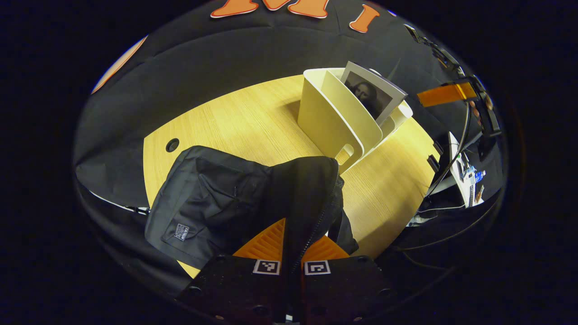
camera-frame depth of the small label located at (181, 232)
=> 20.1 centimetres.
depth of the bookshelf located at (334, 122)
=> 27.5 centimetres.
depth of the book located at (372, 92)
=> 25.9 centimetres.
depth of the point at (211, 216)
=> 24.5 centimetres.
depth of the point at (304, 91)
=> 30.2 centimetres.
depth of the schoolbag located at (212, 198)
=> 26.2 centimetres.
